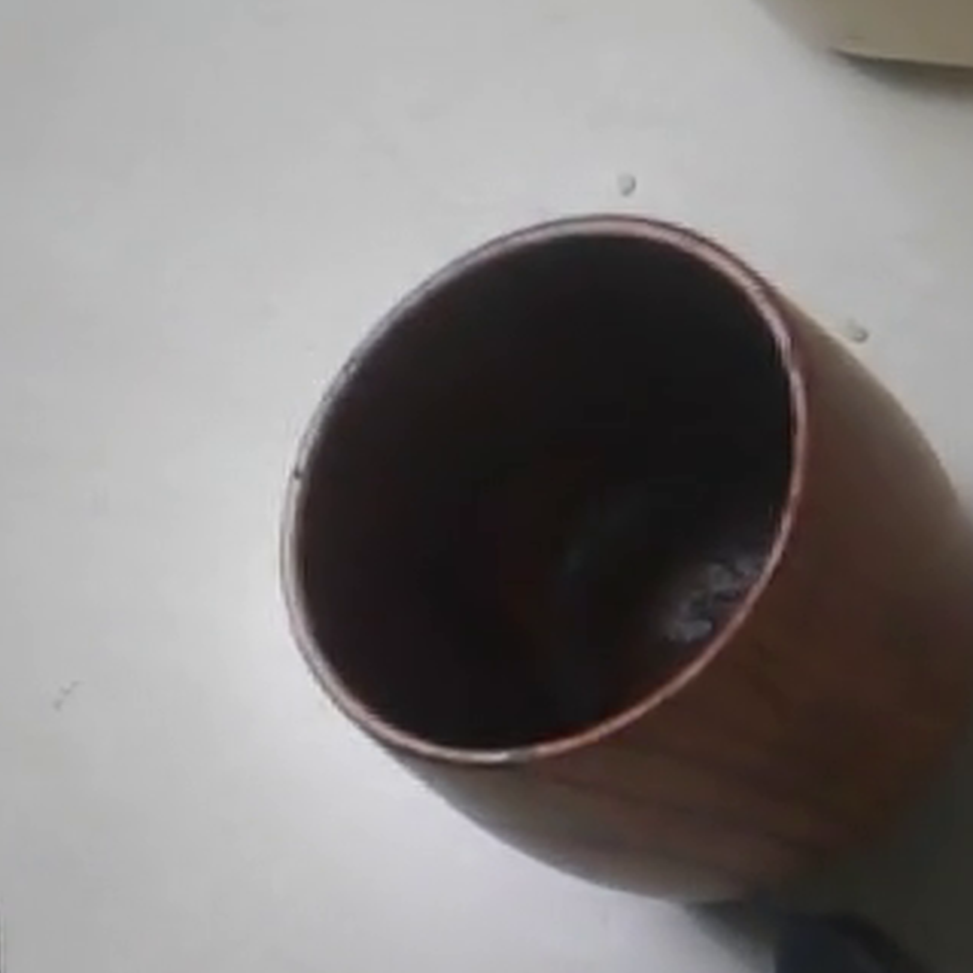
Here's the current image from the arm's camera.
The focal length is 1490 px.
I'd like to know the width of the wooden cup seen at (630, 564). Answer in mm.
Approx. 86 millimetres.
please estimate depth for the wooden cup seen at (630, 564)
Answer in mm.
Approx. 226 millimetres.
